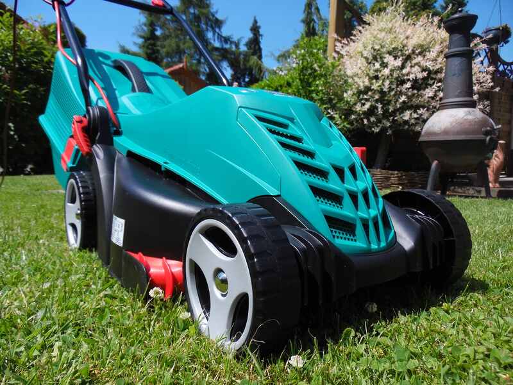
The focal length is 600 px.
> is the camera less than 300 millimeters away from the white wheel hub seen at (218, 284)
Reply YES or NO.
NO.
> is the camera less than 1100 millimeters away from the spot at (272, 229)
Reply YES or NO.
YES.
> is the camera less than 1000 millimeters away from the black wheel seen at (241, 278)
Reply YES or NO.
YES.
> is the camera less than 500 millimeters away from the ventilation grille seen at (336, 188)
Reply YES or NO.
NO.
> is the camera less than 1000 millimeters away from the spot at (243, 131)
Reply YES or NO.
YES.
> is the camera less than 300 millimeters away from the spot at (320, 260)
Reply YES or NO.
NO.
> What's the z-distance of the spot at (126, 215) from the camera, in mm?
Approx. 802 millimeters.
